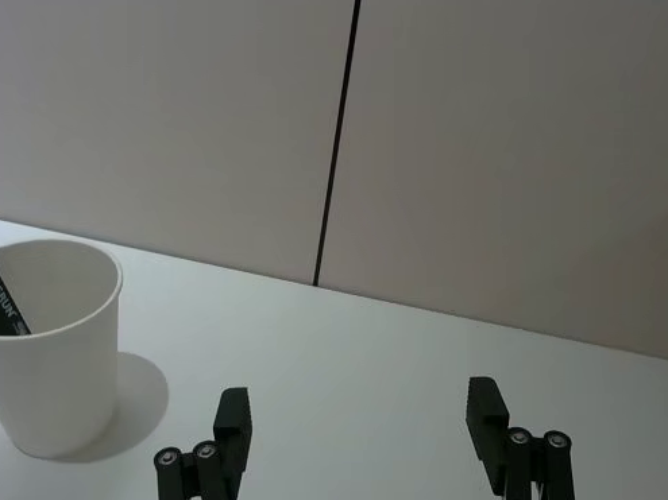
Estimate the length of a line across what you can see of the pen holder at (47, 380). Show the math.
True span ≈ 12.8 cm
Edges: (2, 247), (107, 423)
Apparent span = √((107 - 2)² + (423 - 247)²) = 205 px
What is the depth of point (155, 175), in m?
0.465
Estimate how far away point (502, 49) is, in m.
0.365
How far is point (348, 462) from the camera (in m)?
0.359
